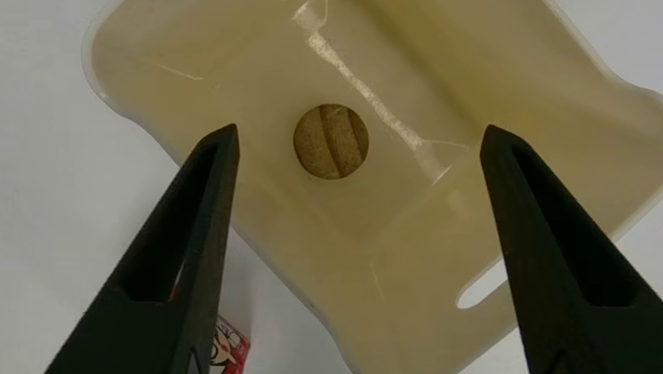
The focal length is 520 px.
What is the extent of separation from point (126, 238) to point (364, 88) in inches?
5.22

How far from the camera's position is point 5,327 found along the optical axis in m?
0.246

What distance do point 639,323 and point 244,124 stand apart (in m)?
0.186

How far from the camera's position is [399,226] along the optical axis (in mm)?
248

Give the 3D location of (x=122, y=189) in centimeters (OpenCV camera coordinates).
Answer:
(-9.9, 0.1, 24.0)

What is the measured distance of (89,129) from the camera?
0.236 meters

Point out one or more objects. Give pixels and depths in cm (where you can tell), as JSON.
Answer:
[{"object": "cream-white bin", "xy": [540, 58]}, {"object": "small tan wooden cylinder", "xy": [329, 141], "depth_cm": 23.8}]

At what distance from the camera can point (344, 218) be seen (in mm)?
248

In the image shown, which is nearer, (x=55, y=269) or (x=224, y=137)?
(x=224, y=137)

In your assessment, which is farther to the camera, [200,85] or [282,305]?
[282,305]

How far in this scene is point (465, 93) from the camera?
0.237 m

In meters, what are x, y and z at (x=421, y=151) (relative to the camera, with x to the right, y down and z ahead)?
(0.042, -0.017, 0.246)

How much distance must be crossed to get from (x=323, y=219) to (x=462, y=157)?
0.236 ft

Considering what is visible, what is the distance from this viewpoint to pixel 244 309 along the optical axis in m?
0.249

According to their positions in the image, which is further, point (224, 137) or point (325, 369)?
point (325, 369)

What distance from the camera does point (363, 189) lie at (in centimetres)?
24.7

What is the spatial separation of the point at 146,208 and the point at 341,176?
0.093 meters

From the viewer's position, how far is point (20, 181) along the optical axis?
0.781 feet
